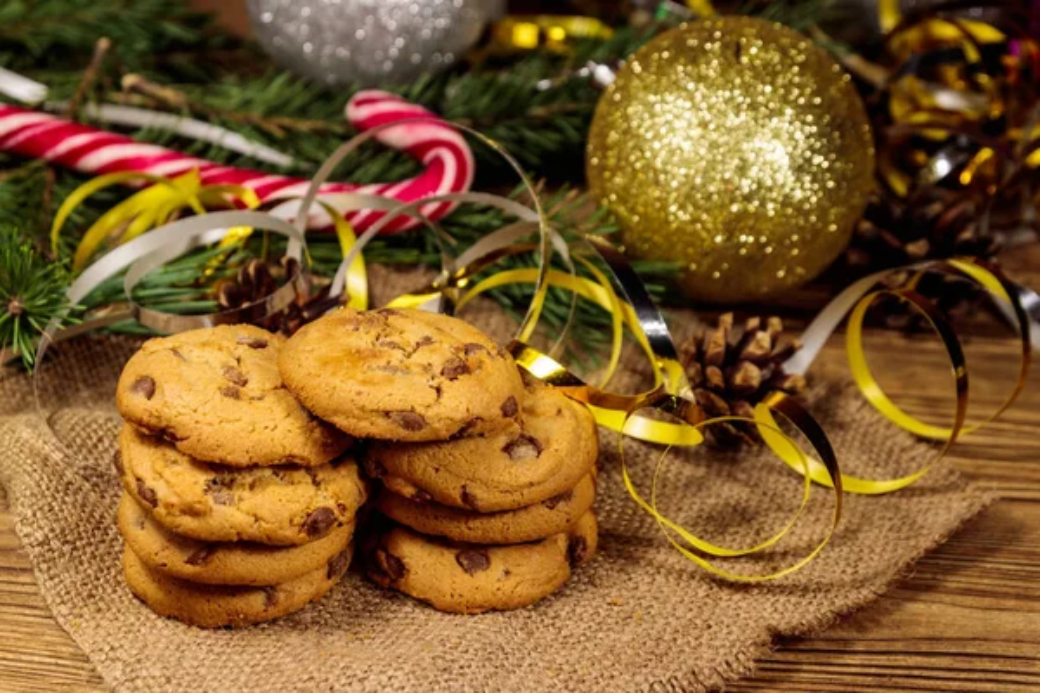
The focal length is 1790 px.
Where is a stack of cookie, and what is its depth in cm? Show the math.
Position in the image: (453, 458)
Edge pixels: (335, 312), (560, 586)
Size in the image = √((560 − 335)² + (586 − 312)²) = 355 px
Real size ≈ 8.2 cm
Depth = focal length × real size / size in the image = 1790 × 8.2 / 355 = 41.3 cm
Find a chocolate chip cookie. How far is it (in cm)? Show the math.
Position in the image: (238, 494)
Edge pixels: (120, 475), (356, 510)
Size in the image = √((356 − 120)² + (510 − 475)²) = 239 px
Real size ≈ 5.3 cm
Depth = focal length × real size / size in the image = 1790 × 5.3 / 239 = 39.7 cm
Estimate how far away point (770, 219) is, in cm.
51.0
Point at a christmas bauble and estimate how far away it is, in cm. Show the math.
Position in the image: (732, 156)
Edge pixels: (628, 63), (839, 250)
Size in the image = √((839 − 628)² + (250 − 63)²) = 282 px
Real size ≈ 8.1 cm
Depth = focal length × real size / size in the image = 1790 × 8.1 / 282 = 51.4 cm
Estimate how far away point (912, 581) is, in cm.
44.8
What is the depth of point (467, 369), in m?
0.406
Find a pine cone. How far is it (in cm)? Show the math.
Position in the image: (917, 245)
Edge pixels: (838, 274), (997, 236)
Size in the image = √((997 − 838)² + (274 − 236)²) = 163 px
Real size ≈ 5.1 cm
Depth = focal length × real size / size in the image = 1790 × 5.1 / 163 = 56.0 cm
